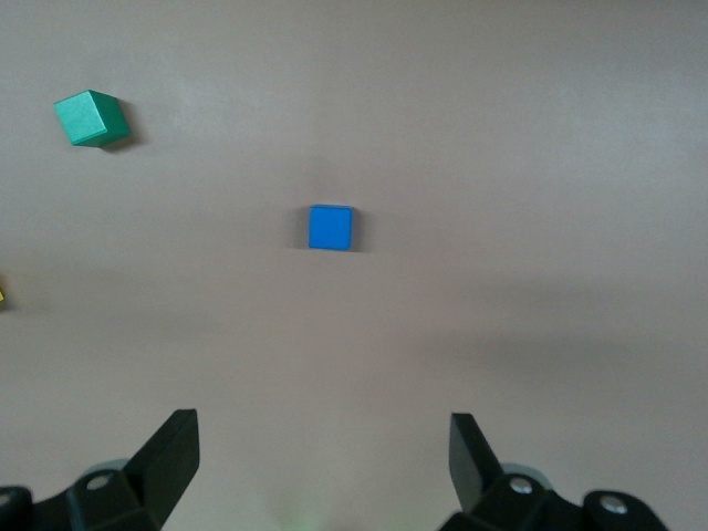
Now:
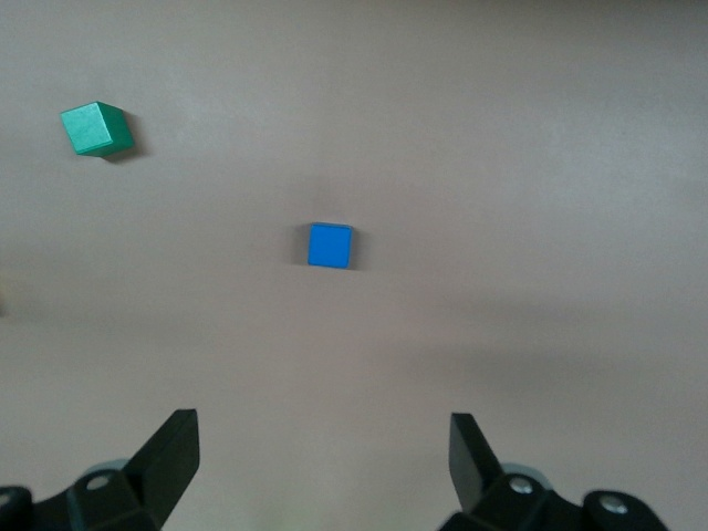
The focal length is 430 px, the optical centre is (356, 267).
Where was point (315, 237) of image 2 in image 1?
[315, 219]
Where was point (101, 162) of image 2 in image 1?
[98, 152]
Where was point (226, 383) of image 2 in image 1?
[234, 370]
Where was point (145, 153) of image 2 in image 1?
[141, 141]
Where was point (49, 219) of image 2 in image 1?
[52, 212]
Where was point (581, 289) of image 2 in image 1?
[596, 264]
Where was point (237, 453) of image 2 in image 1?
[248, 439]
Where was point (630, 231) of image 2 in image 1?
[647, 201]
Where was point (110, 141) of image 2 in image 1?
[104, 129]
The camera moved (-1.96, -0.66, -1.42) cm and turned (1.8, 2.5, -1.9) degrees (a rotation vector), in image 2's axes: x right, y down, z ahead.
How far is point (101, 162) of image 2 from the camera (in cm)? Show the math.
Same point in image 1: (98, 152)
Lens distortion: small
Corrected for the turn = (98, 152) rotated by (-1.8, -2.5, 1.9) degrees = (78, 154)
Parallax in x = 78 − 101 = -23 px
Pixels from centre = 78 − 356 = -278 px
Depth = (focal length × move right − pixels from centre × move ahead) / parallax = (430 × (-1.96) − (-278) × (-1.42)) / (-23) = (-842.8 − 394.76) / (-23) = -1237.56 / (-23) = 53.8 cm
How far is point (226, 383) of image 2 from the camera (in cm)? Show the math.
Same point in image 1: (234, 370)
Lens distortion: small
Corrected for the turn = (234, 370) rotated by (-1.8, -2.5, 1.9) degrees = (209, 381)
Parallax in x = 209 − 226 = -17 px
Pixels from centre = 209 − 356 = -147 px
Depth = (focal length × move right − pixels from centre × move ahead) / parallax = (430 × (-1.96) − (-147) × (-1.42)) / (-17) = (-842.8 − 208.74) / (-17) = -1051.54 / (-17) = 61.9 cm
